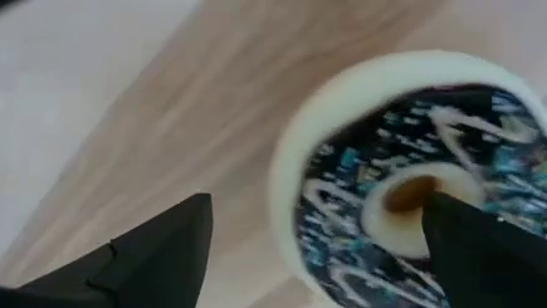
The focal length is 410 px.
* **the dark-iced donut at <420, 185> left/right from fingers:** right: 0.025 metres
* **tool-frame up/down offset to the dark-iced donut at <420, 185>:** up: 0.010 metres
